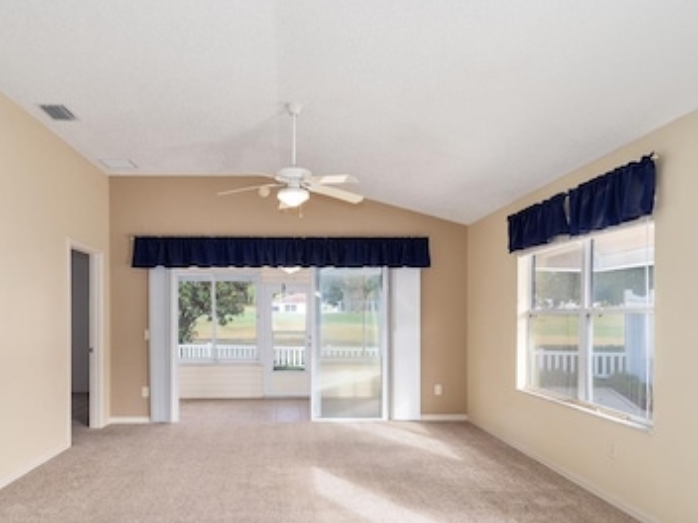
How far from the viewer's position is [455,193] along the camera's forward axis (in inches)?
228

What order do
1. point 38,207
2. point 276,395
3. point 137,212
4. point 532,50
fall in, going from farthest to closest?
point 276,395, point 137,212, point 38,207, point 532,50

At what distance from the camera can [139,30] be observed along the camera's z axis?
10.0 feet

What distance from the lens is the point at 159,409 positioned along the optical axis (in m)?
6.22

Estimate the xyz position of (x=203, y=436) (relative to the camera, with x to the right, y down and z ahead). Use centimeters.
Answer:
(-163, 196, 553)

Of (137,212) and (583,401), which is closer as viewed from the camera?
(583,401)

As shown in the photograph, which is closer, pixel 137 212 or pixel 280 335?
pixel 137 212

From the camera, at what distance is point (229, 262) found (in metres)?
6.47

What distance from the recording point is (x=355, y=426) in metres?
6.15

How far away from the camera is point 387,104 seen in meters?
3.88

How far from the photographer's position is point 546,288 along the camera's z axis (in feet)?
16.8

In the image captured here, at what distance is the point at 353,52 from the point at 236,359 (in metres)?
6.36

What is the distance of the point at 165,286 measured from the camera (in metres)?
6.43

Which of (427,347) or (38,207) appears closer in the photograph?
(38,207)

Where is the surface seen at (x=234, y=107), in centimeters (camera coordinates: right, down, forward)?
(-90, -116, 416)

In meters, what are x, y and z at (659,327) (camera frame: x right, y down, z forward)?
(1.91, 0.44, 3.46)

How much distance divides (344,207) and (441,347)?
2177 millimetres

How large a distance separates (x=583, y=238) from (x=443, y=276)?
2599mm

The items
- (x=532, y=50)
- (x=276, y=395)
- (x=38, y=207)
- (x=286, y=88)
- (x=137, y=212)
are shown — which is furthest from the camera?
(x=276, y=395)

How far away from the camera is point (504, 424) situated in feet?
18.3

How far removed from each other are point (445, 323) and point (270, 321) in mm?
3131

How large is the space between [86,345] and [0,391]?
451 cm

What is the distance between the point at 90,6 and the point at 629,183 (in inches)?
133
